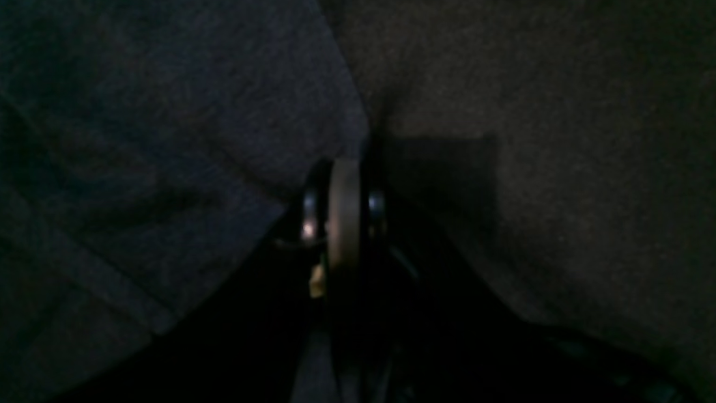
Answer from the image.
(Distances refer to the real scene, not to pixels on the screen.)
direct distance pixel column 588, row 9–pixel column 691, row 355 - 4.6 inches
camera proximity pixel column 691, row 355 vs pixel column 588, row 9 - pixel column 588, row 9
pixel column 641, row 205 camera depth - 4.5 inches
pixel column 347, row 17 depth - 4.3 inches
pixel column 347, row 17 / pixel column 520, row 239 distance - 3.3 inches
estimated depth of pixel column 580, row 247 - 4.7 inches
